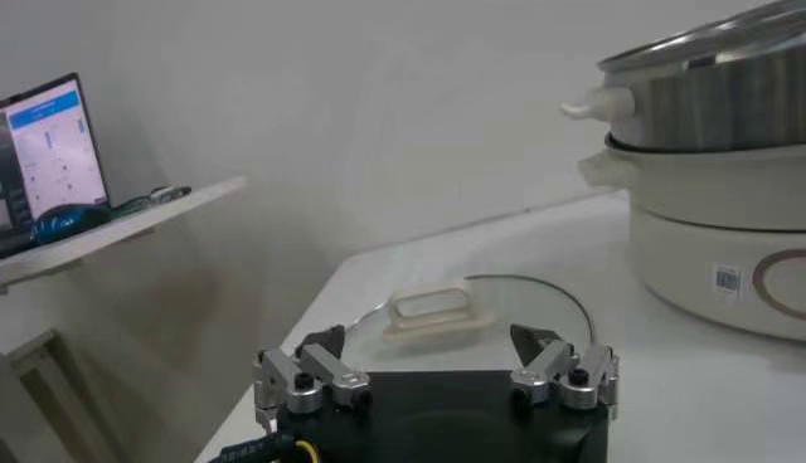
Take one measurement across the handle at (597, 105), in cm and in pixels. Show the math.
True size ≈ 6.3 cm
Edge pixels: (562, 105), (635, 105)
Apparent size = 635 - 562 = 73 px
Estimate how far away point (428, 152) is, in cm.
72.6
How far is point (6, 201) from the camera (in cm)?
77.0
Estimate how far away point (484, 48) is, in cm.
65.8
